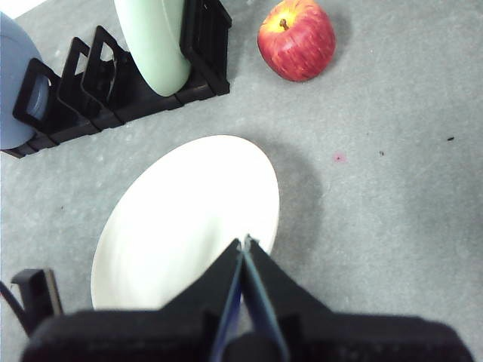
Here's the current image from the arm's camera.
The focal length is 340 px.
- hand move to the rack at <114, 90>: 18.6 cm left, 1.6 cm up, 37.7 cm forward
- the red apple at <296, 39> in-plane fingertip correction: 4.5 cm right, 7.9 cm up
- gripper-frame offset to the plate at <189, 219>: 6.2 cm left, 9.9 cm down, 21.1 cm forward
